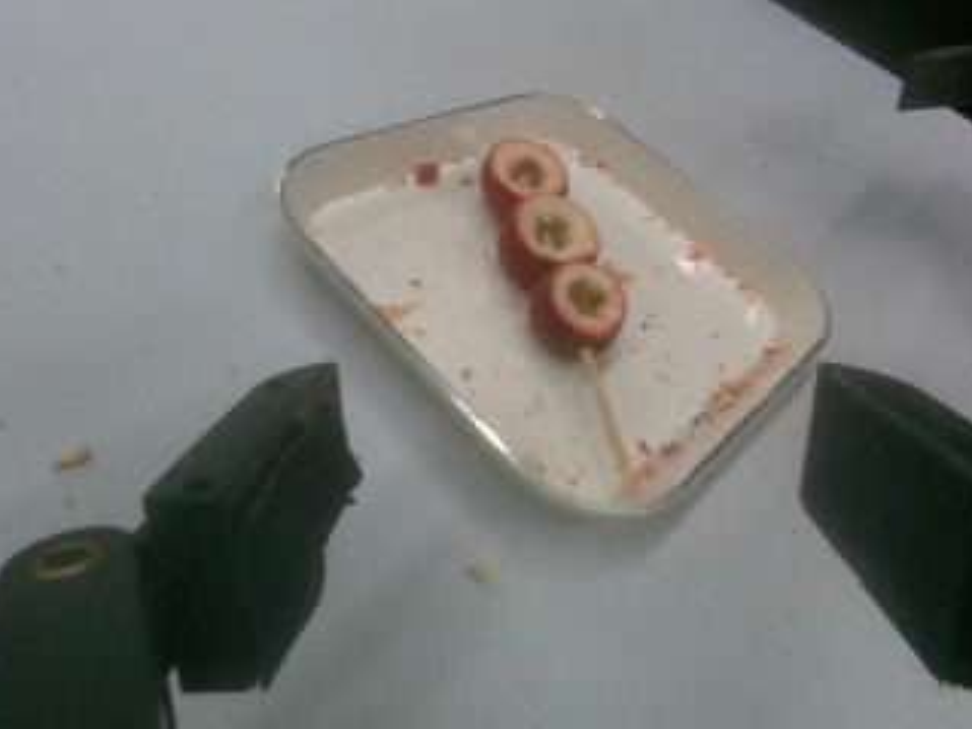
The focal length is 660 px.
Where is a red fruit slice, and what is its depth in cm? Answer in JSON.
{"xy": [577, 297], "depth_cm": 20.1}
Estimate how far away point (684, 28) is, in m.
0.412
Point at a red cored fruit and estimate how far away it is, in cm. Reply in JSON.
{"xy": [549, 230], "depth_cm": 21.6}
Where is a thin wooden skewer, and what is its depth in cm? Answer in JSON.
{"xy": [586, 352], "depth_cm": 18.9}
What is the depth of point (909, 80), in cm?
28.8
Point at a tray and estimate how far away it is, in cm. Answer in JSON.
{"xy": [397, 233], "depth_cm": 21.5}
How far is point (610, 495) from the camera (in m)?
0.175
